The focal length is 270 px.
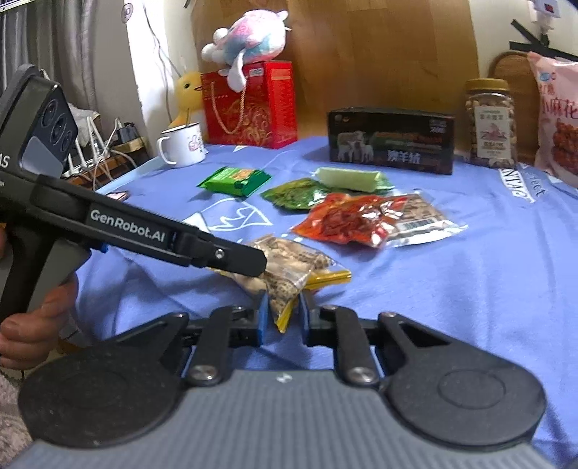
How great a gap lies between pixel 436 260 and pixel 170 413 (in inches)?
7.69

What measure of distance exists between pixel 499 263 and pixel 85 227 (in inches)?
10.16

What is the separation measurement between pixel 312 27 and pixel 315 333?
627 mm

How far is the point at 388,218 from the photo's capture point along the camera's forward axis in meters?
0.209

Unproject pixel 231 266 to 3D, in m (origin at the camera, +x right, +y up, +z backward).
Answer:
(-0.027, -0.019, -0.141)

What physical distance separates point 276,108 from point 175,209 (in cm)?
32.7

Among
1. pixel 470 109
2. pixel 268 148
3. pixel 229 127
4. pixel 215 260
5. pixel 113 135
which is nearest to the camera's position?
pixel 215 260

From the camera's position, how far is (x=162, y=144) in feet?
1.679

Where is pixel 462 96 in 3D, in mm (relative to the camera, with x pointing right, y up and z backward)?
(357, 266, -388)

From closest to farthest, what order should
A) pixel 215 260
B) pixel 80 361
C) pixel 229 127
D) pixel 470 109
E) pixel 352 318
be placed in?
pixel 80 361 → pixel 352 318 → pixel 215 260 → pixel 470 109 → pixel 229 127

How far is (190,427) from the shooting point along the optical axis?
0.126ft

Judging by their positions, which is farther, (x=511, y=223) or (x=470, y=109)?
(x=470, y=109)

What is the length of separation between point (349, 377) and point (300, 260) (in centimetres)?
10.2

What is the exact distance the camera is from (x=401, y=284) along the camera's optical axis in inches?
6.60

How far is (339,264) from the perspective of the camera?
19.5 centimetres

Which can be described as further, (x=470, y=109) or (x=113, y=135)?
(x=113, y=135)

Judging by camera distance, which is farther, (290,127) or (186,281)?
(290,127)

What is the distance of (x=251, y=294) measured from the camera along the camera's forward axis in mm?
148

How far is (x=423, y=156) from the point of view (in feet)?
1.101

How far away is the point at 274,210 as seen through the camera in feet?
0.943

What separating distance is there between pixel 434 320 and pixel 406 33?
1.738 ft

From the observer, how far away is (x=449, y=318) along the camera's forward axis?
0.439 ft

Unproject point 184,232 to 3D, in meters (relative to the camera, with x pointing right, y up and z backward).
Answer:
(-0.041, -0.001, -0.110)
